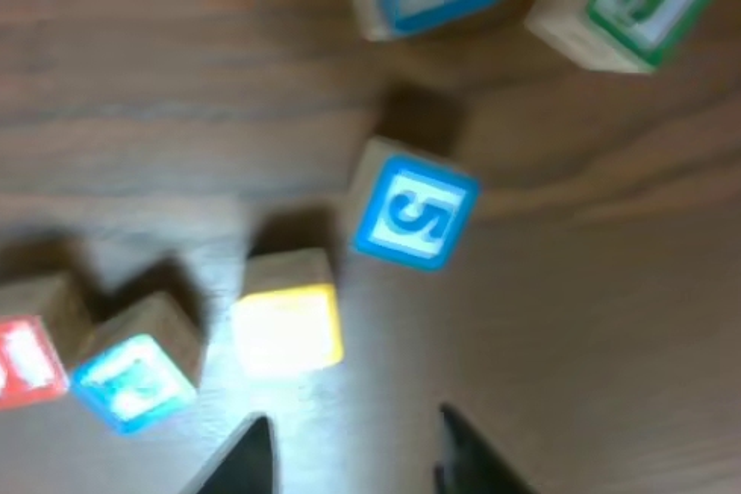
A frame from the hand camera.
<question>Stitching this image onto the right end of a panorama, would the blue-framed cube seen at [129, 384] sit nearer the stitch line than the far edge?
Options: yes | no</question>
<answer>yes</answer>
<question>If the block seen at [11, 341] were moved to the other side of the blue-framed cube seen at [129, 384], which way would it travel in the picture, right or left?
Options: right | left</question>
<answer>right</answer>
<question>Would the test x > width / 2 evaluate to true for the block seen at [11, 341]?
Options: no | yes</question>
<answer>no</answer>
